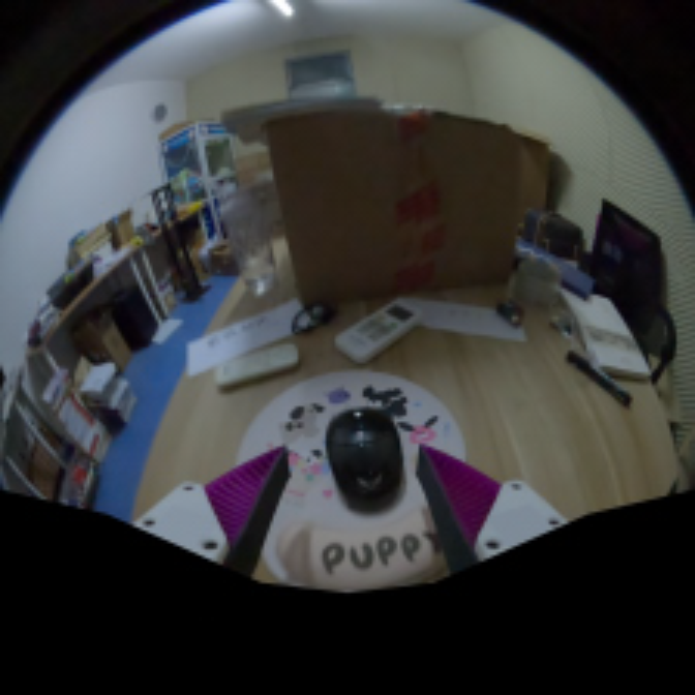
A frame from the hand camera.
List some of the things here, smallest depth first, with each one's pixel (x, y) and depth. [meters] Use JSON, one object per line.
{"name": "black computer mouse", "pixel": [361, 445], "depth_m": 0.206}
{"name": "round mouse pad", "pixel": [293, 420], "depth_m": 0.286}
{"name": "cardboard box", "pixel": [376, 203], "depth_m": 0.349}
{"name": "white remote control", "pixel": [280, 358], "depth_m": 0.353}
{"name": "white remote control", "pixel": [389, 324], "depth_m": 0.376}
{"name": "white paper sheet", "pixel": [209, 352], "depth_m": 0.403}
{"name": "clear plastic cup", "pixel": [243, 212], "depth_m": 0.407}
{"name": "white paper sheet", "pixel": [439, 314], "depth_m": 0.409}

